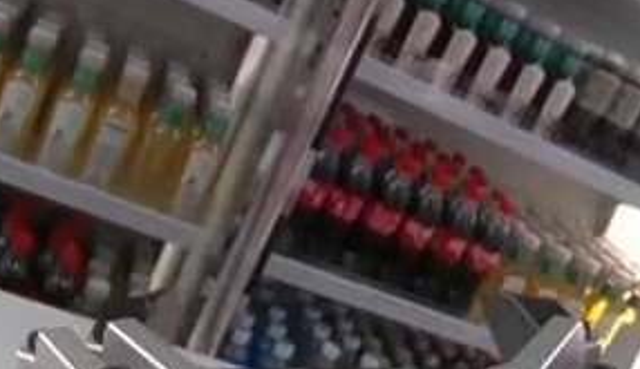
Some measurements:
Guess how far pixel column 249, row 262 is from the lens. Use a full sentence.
The estimated depth of pixel column 249, row 262 from the camera is 1.12m.
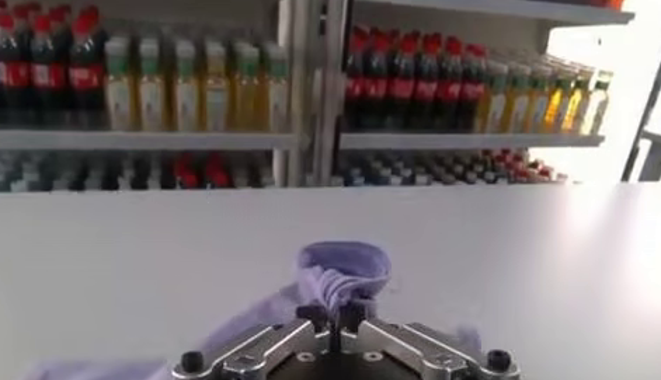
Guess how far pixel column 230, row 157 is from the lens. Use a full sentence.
The estimated depth of pixel column 230, row 157 from the camera is 1.31m.
